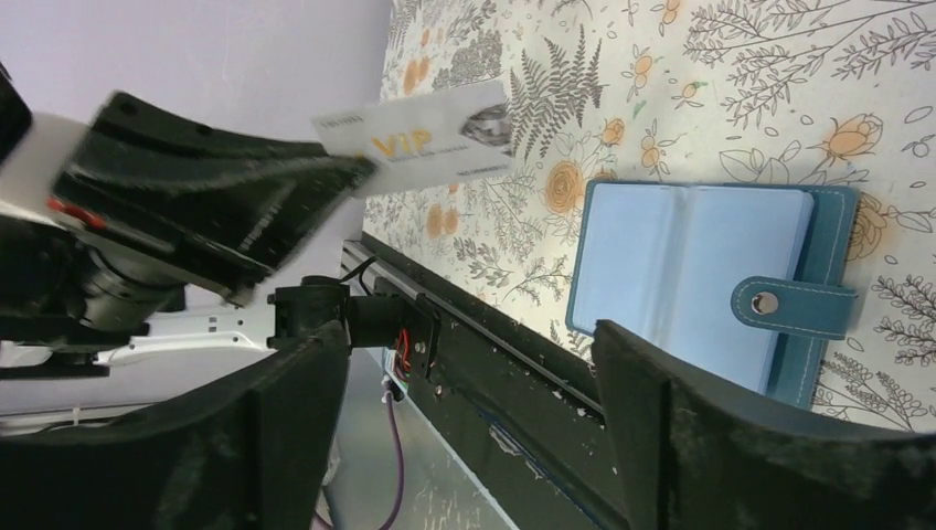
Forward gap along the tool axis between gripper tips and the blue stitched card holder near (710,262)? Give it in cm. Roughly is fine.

about 7 centimetres

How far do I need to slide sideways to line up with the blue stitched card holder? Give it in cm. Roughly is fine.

right: 12 centimetres

